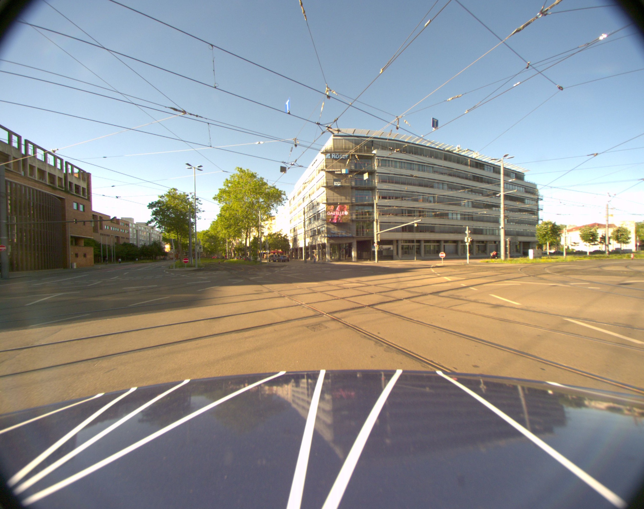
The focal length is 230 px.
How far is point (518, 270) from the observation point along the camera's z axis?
71.6ft

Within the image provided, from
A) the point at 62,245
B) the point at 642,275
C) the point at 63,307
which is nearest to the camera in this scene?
the point at 63,307

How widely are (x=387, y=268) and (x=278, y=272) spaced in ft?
40.3

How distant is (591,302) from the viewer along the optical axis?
7851 mm

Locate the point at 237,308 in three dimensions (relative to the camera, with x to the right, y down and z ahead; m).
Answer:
(-2.80, 1.67, 7.41)

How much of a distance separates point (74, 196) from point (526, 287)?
67.2 metres

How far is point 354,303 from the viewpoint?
8251mm

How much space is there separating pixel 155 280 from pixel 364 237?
1416 inches

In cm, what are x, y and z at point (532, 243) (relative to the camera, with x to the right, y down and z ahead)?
(6899, -437, 7447)

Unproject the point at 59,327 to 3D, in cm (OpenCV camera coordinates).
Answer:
(-668, 179, 572)

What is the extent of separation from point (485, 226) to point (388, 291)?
198 feet

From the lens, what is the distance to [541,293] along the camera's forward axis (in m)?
9.70

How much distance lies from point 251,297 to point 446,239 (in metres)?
51.6

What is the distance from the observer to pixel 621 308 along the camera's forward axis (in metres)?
7.11

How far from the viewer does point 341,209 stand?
43334mm

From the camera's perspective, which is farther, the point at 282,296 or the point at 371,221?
the point at 371,221

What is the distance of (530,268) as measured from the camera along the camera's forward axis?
23.8 meters

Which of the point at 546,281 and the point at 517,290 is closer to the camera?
the point at 517,290

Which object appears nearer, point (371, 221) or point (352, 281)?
point (352, 281)

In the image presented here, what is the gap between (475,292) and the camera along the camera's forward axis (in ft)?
32.9

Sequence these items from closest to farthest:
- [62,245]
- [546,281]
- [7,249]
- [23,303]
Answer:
1. [23,303]
2. [546,281]
3. [7,249]
4. [62,245]

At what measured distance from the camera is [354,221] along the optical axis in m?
44.0

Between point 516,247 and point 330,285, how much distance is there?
65.2 m
